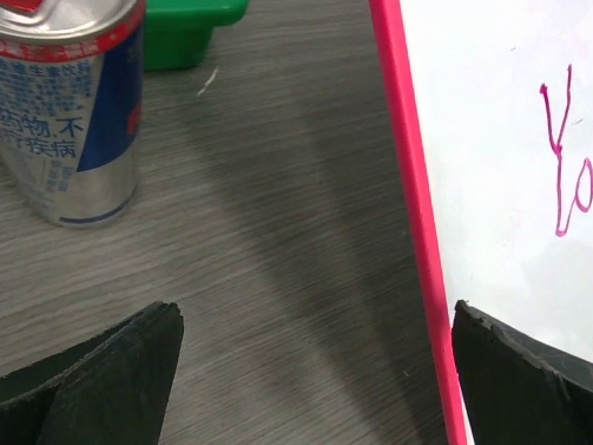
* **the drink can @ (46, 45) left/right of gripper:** left
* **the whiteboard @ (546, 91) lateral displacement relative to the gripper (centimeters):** right 8.0
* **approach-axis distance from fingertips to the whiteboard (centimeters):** 6.5
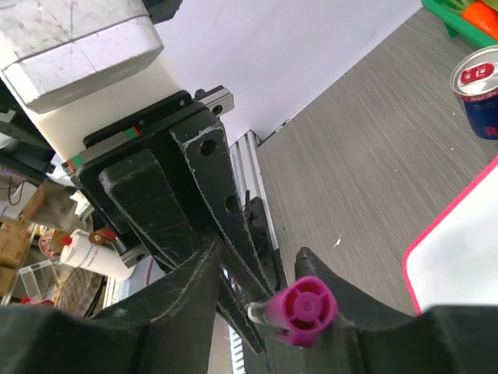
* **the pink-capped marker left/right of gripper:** right
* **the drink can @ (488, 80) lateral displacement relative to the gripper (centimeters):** right 19.1
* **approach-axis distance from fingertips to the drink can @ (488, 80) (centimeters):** 18.2
